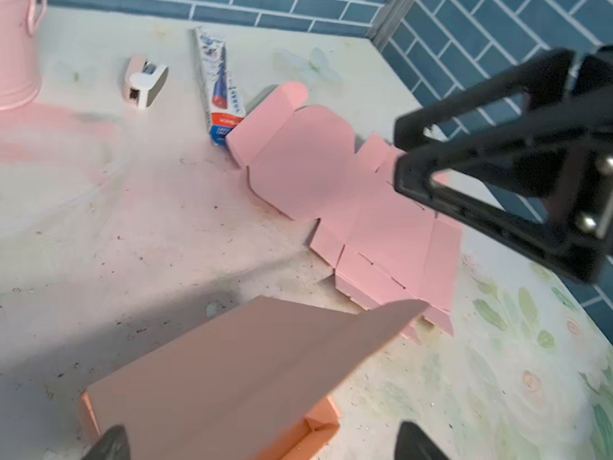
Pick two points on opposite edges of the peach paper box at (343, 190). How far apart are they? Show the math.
Real size ~ 33.3 cm
Edge pixels: (265, 99), (449, 313)
Size in the image = sqrt((449 - 265)**2 + (313 - 99)**2) = 282 px
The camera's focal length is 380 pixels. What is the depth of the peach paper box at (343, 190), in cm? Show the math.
Distance = focal length * real size / size in the image = 380 * 33.3 / 282 = 44.9 cm
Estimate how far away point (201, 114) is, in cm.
46.2
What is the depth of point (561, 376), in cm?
46.7
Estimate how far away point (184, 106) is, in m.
0.46
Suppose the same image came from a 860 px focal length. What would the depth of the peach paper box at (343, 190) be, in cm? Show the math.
Distance = focal length * real size / size in the image = 860 * 33.3 / 282 = 101.6 cm
